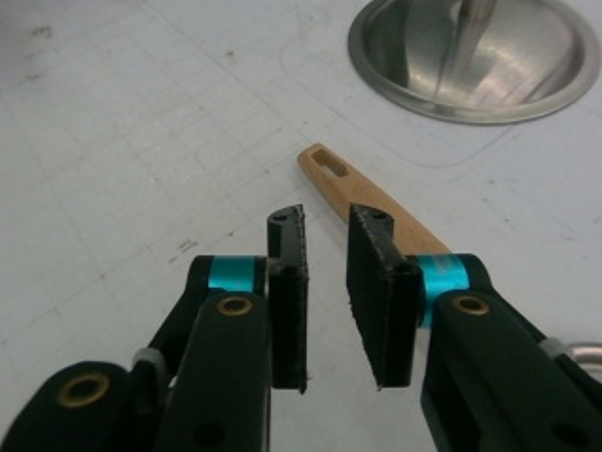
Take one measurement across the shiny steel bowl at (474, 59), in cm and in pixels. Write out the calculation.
True size ≈ 14.0 cm
Edges: (353, 61), (599, 61)
Apparent size = 599 - 353 = 246 px
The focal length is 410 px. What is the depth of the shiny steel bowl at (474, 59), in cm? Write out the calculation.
Depth = focal length · true size / apparent size = 410 · 14.0 / 246 = 23.3 cm
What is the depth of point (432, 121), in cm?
22.4
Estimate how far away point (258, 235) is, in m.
0.193
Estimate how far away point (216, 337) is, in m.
0.062
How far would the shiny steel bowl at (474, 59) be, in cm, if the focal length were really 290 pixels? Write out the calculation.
Depth = focal length · true size / apparent size = 290 · 14.0 / 246 = 16.5 cm
